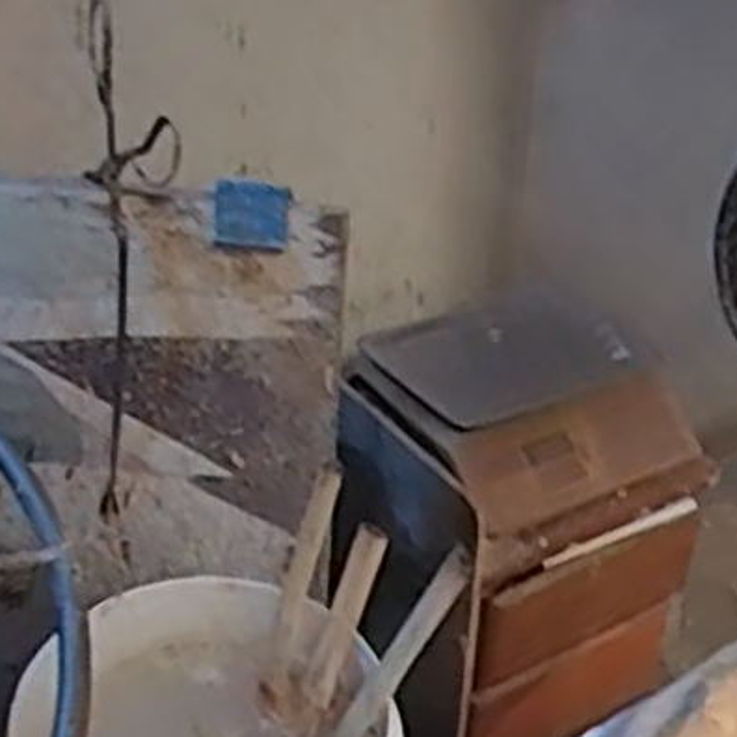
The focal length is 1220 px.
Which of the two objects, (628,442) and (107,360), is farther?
(628,442)

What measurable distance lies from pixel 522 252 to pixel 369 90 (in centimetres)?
37.9

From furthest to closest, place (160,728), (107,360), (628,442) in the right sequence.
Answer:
(628,442)
(107,360)
(160,728)

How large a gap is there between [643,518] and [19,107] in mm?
892

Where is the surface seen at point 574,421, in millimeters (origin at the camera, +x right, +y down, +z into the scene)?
(241, 61, 1457)

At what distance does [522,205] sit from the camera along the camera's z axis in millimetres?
1792

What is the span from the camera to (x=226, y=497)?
45.36 inches

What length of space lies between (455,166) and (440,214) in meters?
0.071

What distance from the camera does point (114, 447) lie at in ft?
3.738

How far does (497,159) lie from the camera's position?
174.7 cm

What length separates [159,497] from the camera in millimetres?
1158

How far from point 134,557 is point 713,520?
137.7 cm

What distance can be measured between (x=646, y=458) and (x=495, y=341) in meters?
0.235

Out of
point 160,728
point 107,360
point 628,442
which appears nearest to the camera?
point 160,728

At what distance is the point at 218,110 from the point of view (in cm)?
147.4

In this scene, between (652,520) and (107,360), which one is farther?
(652,520)

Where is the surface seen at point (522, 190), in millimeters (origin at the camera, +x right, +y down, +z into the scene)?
(223, -261, 1784)

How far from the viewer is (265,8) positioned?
145.9cm

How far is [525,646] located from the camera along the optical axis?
148.6 centimetres

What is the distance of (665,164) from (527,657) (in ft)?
2.581

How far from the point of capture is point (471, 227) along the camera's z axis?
69.75 inches

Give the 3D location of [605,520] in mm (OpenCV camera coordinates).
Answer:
(281, 179, 1474)

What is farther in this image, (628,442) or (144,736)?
(628,442)
